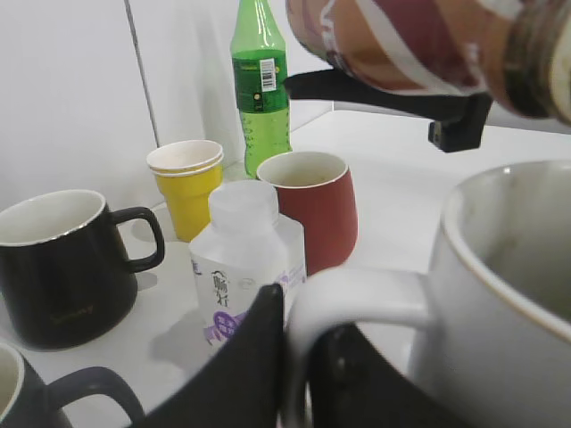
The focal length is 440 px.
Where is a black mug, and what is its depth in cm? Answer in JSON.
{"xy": [62, 263], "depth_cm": 29.6}
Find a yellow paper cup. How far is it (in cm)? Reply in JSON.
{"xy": [189, 182], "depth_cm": 40.0}
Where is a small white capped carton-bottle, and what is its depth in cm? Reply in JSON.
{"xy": [244, 259], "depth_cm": 23.7}
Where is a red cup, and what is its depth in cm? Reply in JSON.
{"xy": [310, 209], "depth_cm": 33.9}
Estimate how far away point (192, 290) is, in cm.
36.4
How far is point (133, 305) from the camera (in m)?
0.350
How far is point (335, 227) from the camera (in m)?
0.354
